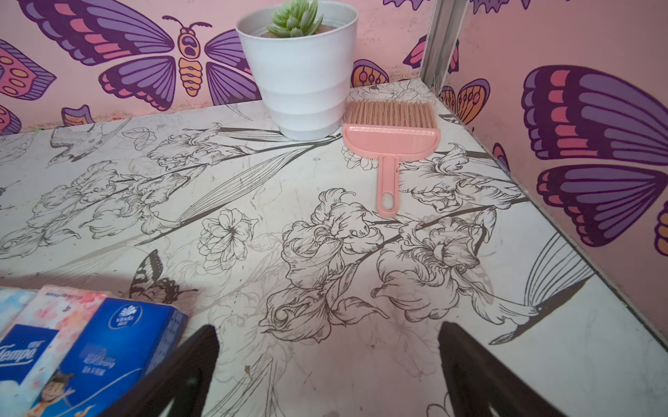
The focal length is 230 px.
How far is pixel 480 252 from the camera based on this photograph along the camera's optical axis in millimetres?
198

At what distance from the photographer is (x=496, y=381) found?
65 millimetres

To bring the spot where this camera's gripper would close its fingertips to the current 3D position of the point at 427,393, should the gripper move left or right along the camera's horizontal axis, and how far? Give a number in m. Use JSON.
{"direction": "right", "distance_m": 0.060}

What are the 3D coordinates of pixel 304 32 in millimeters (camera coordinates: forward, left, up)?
(241, 24, 165)

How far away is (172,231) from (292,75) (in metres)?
0.184

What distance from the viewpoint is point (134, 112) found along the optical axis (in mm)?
396

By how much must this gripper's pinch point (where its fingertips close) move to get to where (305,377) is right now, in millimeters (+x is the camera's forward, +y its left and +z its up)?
(56, 15, -54)

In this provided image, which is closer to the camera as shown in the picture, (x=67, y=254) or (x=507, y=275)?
(x=507, y=275)

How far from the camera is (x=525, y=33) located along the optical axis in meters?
0.265

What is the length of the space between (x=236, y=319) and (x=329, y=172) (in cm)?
16.4

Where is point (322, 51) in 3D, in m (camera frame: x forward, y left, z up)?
(0.215, 0.005, 0.131)

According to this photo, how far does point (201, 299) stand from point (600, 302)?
29.8cm

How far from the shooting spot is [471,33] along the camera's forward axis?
1.110 ft

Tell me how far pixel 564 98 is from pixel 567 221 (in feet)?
0.389

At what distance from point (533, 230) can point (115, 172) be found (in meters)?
0.455

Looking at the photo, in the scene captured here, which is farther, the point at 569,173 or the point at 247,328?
the point at 569,173

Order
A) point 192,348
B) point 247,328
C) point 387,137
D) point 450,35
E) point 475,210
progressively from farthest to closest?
point 450,35 → point 387,137 → point 475,210 → point 247,328 → point 192,348

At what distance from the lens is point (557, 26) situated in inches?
9.24

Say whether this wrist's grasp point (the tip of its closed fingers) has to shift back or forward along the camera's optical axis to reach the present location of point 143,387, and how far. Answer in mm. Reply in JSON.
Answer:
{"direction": "back", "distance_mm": 32}

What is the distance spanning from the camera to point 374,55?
39.3 centimetres

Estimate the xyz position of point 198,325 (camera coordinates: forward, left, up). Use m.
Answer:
(0.174, 0.097, -0.084)

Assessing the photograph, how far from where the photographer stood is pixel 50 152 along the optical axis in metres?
0.321

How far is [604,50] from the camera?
0.203 m

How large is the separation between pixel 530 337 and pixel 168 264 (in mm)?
284

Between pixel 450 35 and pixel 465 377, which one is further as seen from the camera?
pixel 450 35

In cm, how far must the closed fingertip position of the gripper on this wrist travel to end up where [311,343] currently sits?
8.0

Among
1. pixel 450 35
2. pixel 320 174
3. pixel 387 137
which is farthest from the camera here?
pixel 450 35
